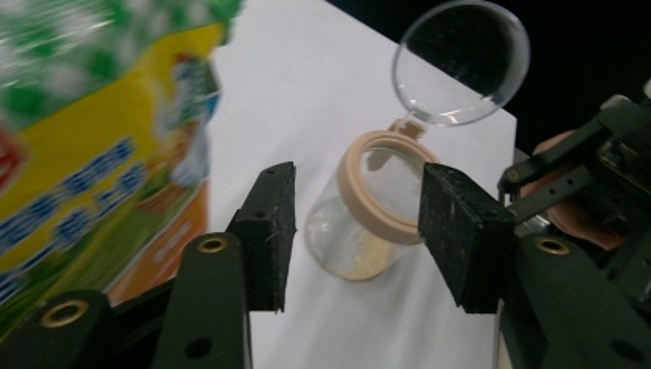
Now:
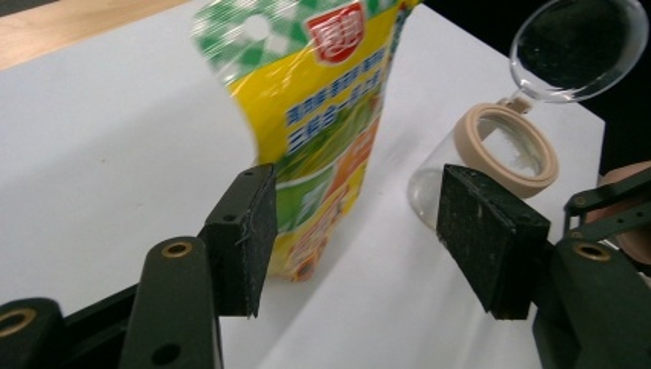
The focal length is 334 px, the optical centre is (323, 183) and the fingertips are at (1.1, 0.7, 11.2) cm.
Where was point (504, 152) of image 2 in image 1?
[402, 181]
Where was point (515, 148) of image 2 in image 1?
[413, 175]
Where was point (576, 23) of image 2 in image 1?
[460, 37]
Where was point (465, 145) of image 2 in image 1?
[347, 190]
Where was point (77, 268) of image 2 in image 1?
out of view
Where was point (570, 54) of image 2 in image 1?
[458, 71]
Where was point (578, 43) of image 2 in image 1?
[464, 59]
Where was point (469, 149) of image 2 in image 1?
[349, 195]
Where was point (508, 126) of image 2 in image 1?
[404, 153]
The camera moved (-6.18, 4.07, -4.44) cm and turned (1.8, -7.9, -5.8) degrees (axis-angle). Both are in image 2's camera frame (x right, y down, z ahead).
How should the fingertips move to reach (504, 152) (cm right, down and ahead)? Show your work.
Same point in image 1: (402, 181)
Lens distortion: small
With the camera's turn undone = (402, 181) rotated by (-1.8, 7.9, 5.8) degrees = (452, 202)
Disparity in x = 452 − 504 = -52 px
Pixels from centre = 452 − 323 = 129 px
Depth = (focal length × move right − pixels from centre × move ahead) / disparity = (334 × (-6.18) − 129 × (-4.44)) / (-52) = (-2064.12 − (-572.76)) / (-52) = -1491.36 / (-52) = 28.7 cm
Right of the camera ≈ 15.7 cm
Down from the camera ≈ -2.7 cm
Offset = (right, down, depth) − fingertips = (15.7, -2.7, 28.7) − (1.1, 0.7, 11.2) = (14.6, -3.4, 17.5) cm
Is that point where the fingertips would close? no
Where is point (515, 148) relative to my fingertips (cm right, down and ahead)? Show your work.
Same point in image 1: (413, 175)
Lens distortion: small
With the camera's turn undone = (413, 175) rotated by (-1.8, 7.9, 5.8) degrees = (464, 197)
Disparity in x = 464 − 515 = -51 px
Pixels from centre = 464 − 323 = 141 px
Depth = (focal length × move right − pixels from centre × move ahead) / disparity = (334 × (-6.18) − 141 × (-4.44)) / (-51) = (-2064.12 − (-626.04)) / (-51) = -1438.08 / (-51) = 28.2 cm
Right of the camera = (x − centre x) × depth / focal length = (515 − 323) × 28.2 / 334 = 16.2 cm
Down from the camera = (y − centre y) × depth / focal length = (148 − 183) × 28.2 / 334 = -3.0 cm
Offset = (right, down, depth) − fingertips = (16.2, -3.0, 28.2) − (1.1, 0.7, 11.2) = (15.1, -3.7, 17.0) cm
Is that point where the fingertips would close? no
